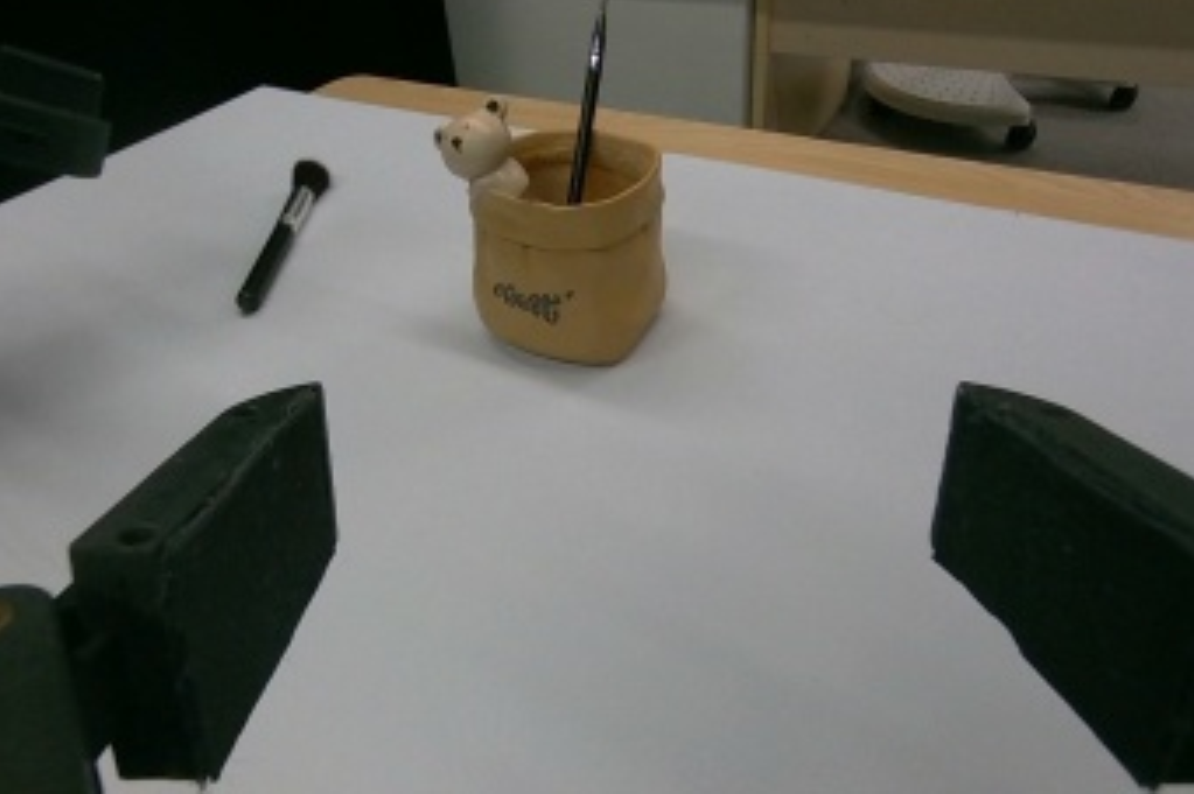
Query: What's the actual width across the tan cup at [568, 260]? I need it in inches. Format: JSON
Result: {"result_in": 3}
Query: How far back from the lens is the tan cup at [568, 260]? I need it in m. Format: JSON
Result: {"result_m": 0.29}
